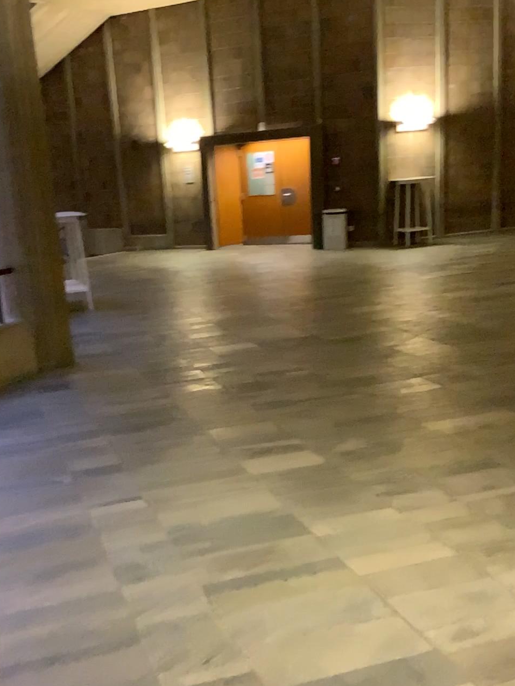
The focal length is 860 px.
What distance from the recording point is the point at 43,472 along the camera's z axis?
4.73m

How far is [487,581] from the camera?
324 centimetres

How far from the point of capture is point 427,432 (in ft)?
16.4

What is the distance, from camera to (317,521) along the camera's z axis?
3.90 meters

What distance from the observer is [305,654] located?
2810 millimetres

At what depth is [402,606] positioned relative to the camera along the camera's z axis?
3.10m

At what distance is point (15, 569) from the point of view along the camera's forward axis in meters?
3.54

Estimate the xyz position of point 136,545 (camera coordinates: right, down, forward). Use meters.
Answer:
(-0.53, 0.89, 3.72)

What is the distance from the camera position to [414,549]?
3.56 m

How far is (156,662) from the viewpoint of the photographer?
2800 millimetres
